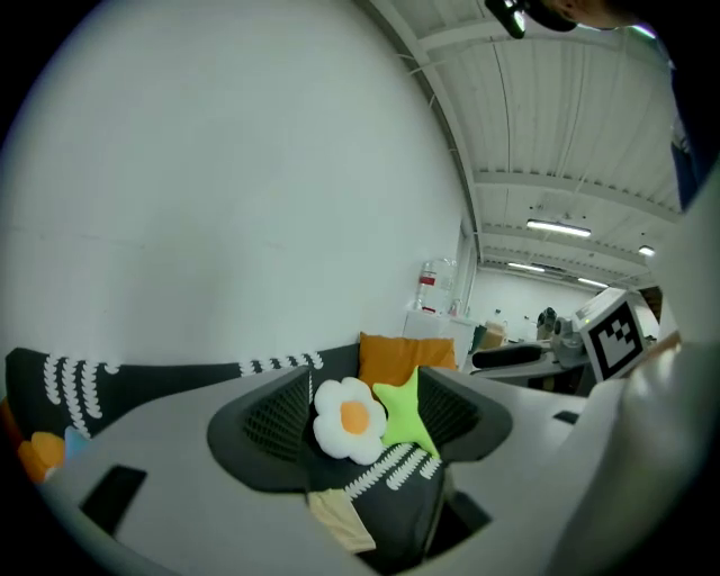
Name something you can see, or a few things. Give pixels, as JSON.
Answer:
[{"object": "shorts", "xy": [342, 520]}]

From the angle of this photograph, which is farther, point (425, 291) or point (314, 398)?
point (425, 291)

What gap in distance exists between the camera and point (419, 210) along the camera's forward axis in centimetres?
117.5

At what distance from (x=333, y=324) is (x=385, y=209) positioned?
2.120 feet

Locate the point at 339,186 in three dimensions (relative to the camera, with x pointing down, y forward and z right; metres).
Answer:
(-0.394, 0.617, -0.087)

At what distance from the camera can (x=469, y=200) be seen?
8.011 feet

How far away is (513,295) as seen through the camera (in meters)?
4.472

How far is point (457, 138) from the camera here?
1302 millimetres

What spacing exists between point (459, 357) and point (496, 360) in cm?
227.9

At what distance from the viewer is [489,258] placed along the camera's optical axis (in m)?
4.849

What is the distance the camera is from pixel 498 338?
127.00 inches

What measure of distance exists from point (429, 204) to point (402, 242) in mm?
570

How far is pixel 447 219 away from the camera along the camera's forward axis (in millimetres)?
1756

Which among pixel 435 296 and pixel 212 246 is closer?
pixel 212 246

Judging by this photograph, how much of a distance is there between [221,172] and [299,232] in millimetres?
296

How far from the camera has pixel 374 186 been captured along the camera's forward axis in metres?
0.767

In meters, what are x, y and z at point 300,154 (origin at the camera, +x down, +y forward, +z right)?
(-0.440, 0.473, -0.203)

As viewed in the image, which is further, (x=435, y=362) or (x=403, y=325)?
(x=403, y=325)
